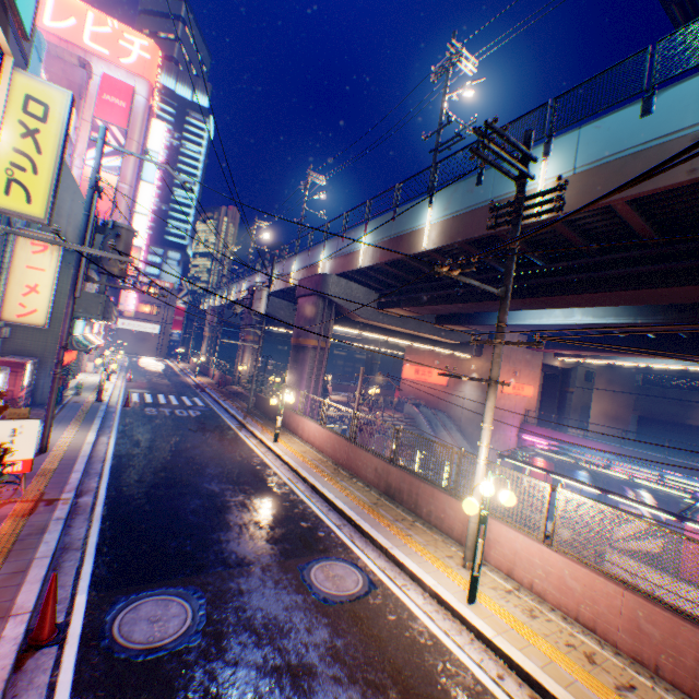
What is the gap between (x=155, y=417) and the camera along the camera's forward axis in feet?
57.5

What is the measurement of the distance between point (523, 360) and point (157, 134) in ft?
144

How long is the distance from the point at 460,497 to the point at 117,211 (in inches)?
1584

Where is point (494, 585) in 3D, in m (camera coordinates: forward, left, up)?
(7.19, -2.98, -4.86)

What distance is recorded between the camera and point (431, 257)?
1645 cm

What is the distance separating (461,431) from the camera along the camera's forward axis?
104 feet

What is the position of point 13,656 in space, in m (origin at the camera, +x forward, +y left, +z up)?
(4.13, 3.97, -3.64)

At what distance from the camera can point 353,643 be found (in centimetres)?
539

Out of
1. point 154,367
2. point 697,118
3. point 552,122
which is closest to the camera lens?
point 697,118

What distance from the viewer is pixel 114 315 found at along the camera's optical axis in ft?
79.3

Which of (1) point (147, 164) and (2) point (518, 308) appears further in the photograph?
(1) point (147, 164)

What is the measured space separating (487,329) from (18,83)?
24.0 m

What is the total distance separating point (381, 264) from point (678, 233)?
11287 mm

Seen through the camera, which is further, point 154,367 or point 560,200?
point 154,367

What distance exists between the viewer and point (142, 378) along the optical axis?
30.8 meters

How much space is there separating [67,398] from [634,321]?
90.6 ft

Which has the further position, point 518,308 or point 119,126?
point 119,126

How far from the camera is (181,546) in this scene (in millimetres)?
7180

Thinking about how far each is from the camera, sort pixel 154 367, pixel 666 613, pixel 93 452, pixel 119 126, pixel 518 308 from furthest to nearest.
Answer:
pixel 154 367, pixel 119 126, pixel 518 308, pixel 93 452, pixel 666 613

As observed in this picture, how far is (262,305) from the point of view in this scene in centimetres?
2125

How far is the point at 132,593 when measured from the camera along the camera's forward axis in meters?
5.70

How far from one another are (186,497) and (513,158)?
38.0 feet

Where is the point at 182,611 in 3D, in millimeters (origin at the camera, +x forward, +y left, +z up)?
(5504, 2623, -4119)
